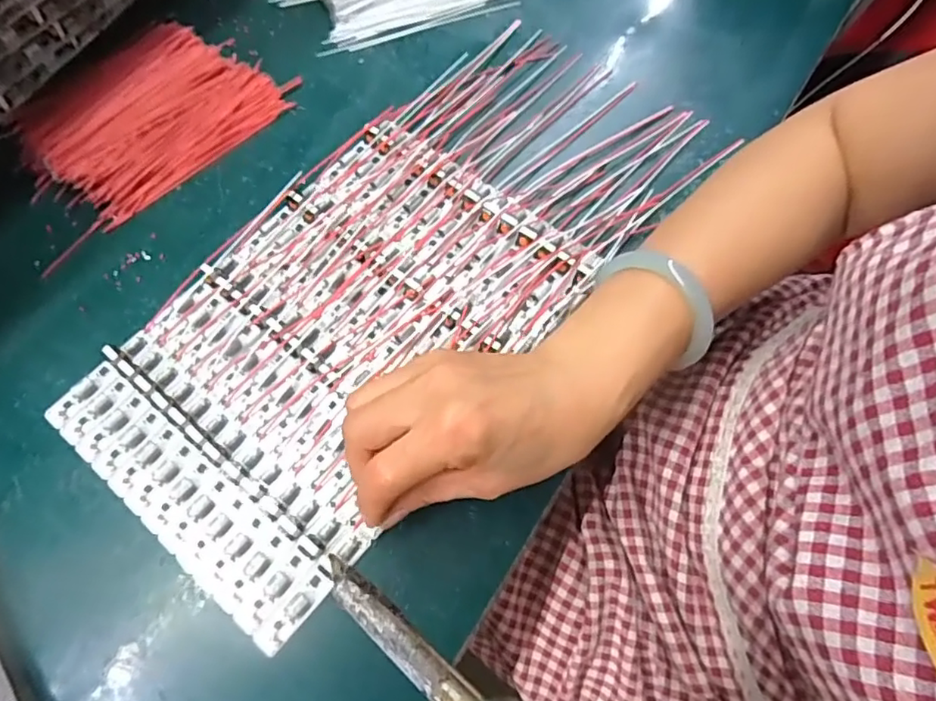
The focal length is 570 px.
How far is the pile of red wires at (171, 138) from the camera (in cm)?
40.6
